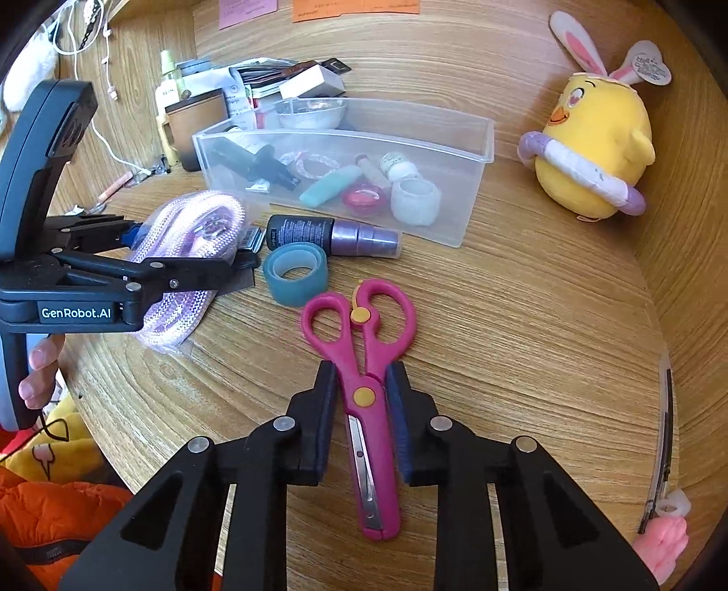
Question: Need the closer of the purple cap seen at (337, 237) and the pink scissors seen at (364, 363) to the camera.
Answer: Going with the pink scissors.

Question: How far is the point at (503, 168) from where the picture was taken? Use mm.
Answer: Approximately 312 mm.

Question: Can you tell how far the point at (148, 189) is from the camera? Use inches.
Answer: About 12.6 in.

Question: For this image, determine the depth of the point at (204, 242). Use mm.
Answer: About 156 mm.

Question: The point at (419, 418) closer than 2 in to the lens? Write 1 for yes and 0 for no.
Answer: 0

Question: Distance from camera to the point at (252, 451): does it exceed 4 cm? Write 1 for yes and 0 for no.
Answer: 1

